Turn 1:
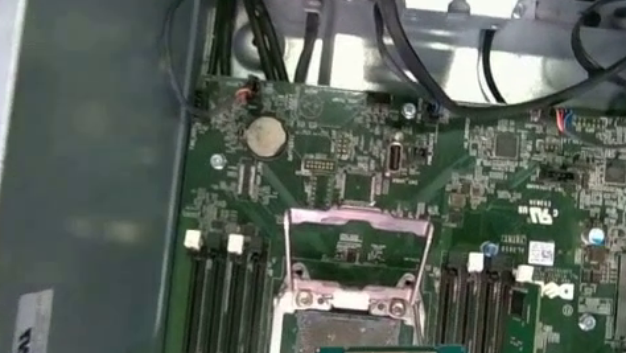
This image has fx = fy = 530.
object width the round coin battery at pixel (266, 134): 0.9 inches
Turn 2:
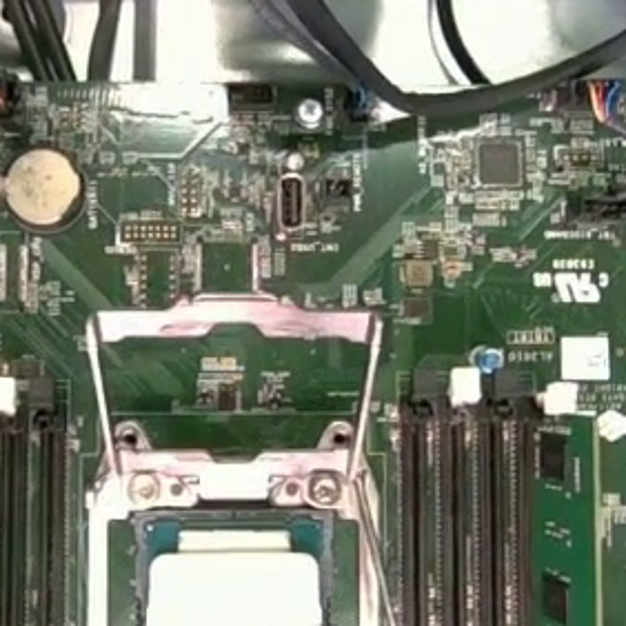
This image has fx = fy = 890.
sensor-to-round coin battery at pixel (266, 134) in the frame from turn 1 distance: 10.3 inches
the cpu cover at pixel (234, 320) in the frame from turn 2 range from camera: 9.1 inches
